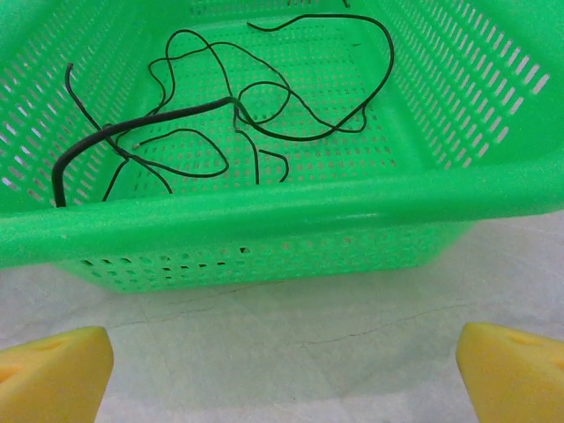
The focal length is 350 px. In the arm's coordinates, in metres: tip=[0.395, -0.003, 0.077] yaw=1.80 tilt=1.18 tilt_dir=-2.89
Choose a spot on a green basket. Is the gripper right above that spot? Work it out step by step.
Green basket: pixel (264, 216)
Where the gripper would land: (292, 402)
Gap right in the image ≈ -0.002 m
Gap up in the image ≈ 0.019 m
Image right, in the arm's axes = (cos(yaw), sin(yaw)) = (cos(1.80), sin(1.80)) = (-0.227, 0.974)
Image up, in the arm's axes = (-sin(yaw), cos(yaw)) = (-0.974, -0.227)
Move = gap right * image right + gap up * image up = -0.002 * (-0.227, 0.974) + 0.019 * (-0.974, -0.227) = (-0.018, -0.006) m
Goal = tip + move = (0.395, -0.003) + (-0.018, -0.006) = (0.377, -0.009) m
Distance to move = sqrt((-0.018)^2 + (-0.006)^2) = 0.019 m
Lined up (within 0.02 m)? 0.019 < 0.02, so yes
